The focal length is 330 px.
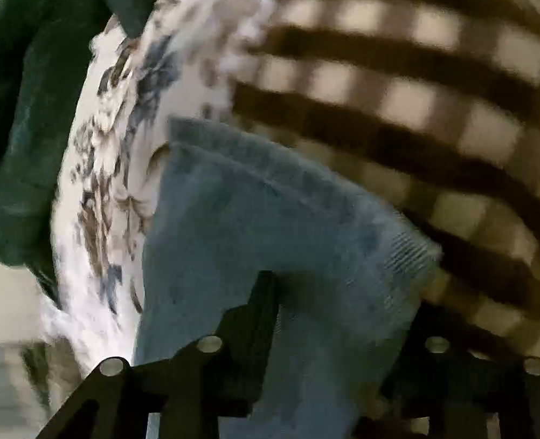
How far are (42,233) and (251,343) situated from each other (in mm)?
887

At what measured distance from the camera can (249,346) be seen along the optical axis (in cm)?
8.6

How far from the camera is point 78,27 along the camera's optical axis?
0.534m

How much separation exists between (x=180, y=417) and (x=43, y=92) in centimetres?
75.9

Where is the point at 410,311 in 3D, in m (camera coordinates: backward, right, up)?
(-0.091, 0.041, -0.029)

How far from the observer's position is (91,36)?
0.561m

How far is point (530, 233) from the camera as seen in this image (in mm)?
90

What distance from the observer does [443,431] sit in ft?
0.166

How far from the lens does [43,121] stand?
590mm

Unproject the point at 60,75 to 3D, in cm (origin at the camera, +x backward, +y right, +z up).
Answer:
(-56.5, -46.8, 29.1)

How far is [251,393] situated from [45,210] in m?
0.848

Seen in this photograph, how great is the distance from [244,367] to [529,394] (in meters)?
0.071

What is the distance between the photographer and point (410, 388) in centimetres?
7.0

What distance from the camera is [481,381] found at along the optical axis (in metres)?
0.061

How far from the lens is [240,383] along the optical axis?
0.249 feet

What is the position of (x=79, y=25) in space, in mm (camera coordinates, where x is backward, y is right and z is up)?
(-534, -428, 393)
